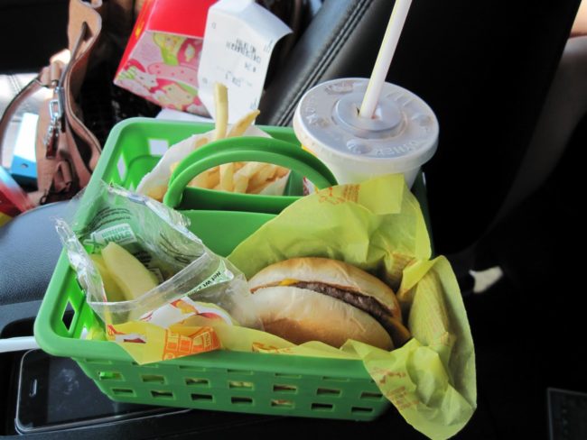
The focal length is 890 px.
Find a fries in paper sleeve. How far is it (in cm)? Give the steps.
Position in the image: (221, 172)
Opposite edges: (142, 179), (286, 169)
Apparent size = √((286 - 142)² + (179 - 169)²) = 144 px
Actual size ≈ 10.1 cm
Distance from the camera = focal length · actual size / apparent size = 890 · 10.1 / 144 = 62.4 cm
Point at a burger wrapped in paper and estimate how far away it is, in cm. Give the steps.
Position in the image: (326, 304)
Opposite edges: (248, 284), (407, 331)
Apparent size = √((407 - 248)² + (331 - 284)²) = 166 px
Actual size ≈ 10.0 cm
Distance from the camera = focal length · actual size / apparent size = 890 · 10.0 / 166 = 53.6 cm
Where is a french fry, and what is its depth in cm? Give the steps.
Position in the image: (220, 110)
Opposite edges: (220, 84), (220, 138)
Apparent size = 138 - 84 = 54 px
Actual size ≈ 3.7 cm
Distance from the camera = focal length · actual size / apparent size = 890 · 3.7 / 54 = 61.0 cm
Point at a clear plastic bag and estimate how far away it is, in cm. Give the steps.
Position in the image: (153, 252)
Opposite edges: (58, 220), (258, 319)
Apparent size = √((258 - 58)² + (319 - 220)²) = 223 px
Actual size ≈ 13.5 cm
Distance from the camera = focal length · actual size / apparent size = 890 · 13.5 / 223 = 53.9 cm
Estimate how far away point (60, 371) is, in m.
0.60
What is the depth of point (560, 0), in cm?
64.7
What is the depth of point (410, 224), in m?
0.56
